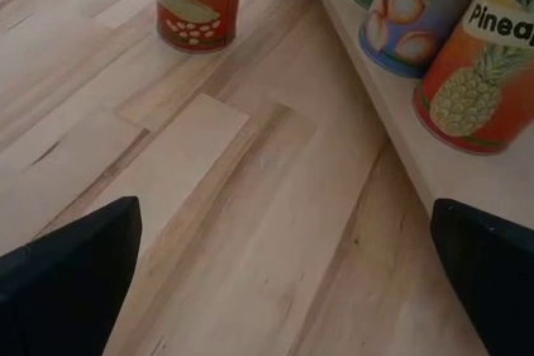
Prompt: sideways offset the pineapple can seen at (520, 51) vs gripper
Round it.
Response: Right by 12 centimeters

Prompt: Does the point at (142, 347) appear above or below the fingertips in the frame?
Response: Below

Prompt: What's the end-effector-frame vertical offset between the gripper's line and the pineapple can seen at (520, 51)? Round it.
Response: Up by 3 centimeters

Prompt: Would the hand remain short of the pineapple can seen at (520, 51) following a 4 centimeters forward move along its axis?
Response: Yes

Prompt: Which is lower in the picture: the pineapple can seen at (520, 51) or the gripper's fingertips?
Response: The gripper's fingertips

